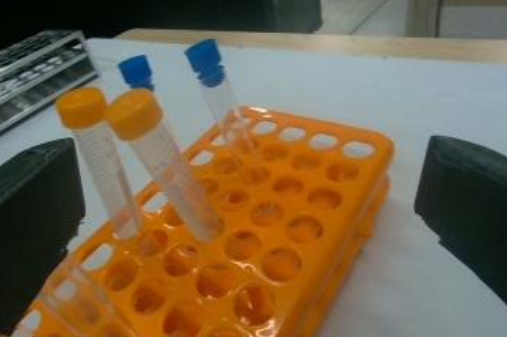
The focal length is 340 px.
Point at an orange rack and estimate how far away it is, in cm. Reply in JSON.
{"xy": [248, 284], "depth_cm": 15.1}
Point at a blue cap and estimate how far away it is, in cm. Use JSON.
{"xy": [133, 67], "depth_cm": 17.7}
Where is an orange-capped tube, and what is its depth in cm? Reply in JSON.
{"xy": [133, 114], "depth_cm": 12.6}
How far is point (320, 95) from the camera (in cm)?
34.6
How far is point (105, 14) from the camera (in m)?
1.103
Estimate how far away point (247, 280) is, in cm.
15.3
